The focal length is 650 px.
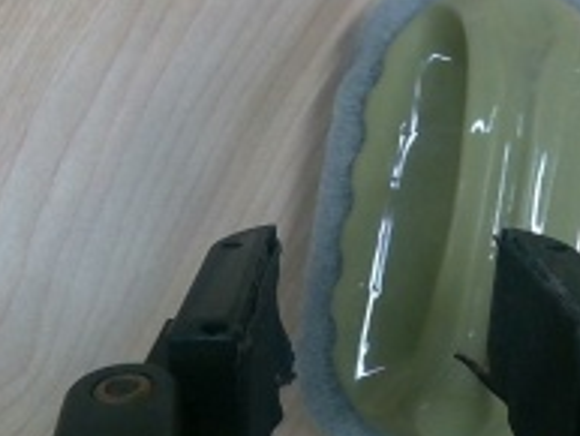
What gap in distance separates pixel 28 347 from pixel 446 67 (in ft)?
0.477

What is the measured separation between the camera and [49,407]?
0.652ft

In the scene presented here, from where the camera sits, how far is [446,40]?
156 mm

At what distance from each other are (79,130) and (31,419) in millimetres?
89

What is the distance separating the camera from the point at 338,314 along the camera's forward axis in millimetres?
165

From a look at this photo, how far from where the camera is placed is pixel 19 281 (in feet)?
0.661

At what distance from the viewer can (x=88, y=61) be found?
20.2 centimetres

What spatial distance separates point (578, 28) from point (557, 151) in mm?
31

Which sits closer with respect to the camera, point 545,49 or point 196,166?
point 545,49

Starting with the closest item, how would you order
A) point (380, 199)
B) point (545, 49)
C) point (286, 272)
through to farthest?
point (545, 49)
point (380, 199)
point (286, 272)

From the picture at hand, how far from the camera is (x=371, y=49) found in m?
0.172

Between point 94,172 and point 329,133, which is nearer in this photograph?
point 329,133

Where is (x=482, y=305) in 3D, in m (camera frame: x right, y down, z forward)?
(0.042, 0.019, 0.141)

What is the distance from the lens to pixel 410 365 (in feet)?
0.502

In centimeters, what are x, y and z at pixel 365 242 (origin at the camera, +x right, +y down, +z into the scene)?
(1.9, 0.6, 16.4)

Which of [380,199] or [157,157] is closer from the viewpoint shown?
[380,199]

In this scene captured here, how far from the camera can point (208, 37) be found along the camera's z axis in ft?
0.650

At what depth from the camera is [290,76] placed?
0.195 m

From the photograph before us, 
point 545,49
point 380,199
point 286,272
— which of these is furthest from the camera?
point 286,272

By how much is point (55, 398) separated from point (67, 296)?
0.031m

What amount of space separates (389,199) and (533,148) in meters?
0.038

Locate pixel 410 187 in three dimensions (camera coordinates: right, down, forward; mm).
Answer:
(29, -7, 158)

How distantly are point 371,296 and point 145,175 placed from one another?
0.079 meters
